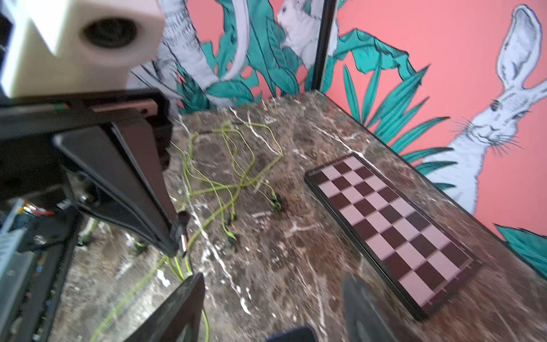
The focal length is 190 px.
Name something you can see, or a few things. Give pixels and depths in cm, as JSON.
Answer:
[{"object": "black-framed checkerboard", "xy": [391, 227], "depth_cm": 32.9}, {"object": "yellow-green earphones", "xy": [241, 185], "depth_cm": 42.3}]

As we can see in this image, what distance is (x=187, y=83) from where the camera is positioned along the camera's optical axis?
0.610m

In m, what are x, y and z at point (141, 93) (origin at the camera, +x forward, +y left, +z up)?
(0.139, 0.094, 0.056)

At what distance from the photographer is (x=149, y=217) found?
0.108 meters

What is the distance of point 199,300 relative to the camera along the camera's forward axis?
0.083 metres

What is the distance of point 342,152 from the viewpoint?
504 mm

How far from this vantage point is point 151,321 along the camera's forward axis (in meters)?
0.064

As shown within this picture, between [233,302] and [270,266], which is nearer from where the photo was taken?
[233,302]

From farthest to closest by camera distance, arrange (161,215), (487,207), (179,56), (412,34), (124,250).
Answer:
(179,56) > (412,34) > (487,207) > (124,250) > (161,215)

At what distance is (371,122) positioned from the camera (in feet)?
1.932

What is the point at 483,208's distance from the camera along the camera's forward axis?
0.390m

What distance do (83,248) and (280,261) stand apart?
1.099 ft

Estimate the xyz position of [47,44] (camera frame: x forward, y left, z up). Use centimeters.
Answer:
(6.6, 7.7, 4.2)

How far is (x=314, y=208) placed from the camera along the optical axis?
388mm

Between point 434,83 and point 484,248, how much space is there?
322 millimetres

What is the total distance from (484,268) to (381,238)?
17.9 cm

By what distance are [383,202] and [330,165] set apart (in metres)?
0.125

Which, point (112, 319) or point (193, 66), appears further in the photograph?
point (193, 66)
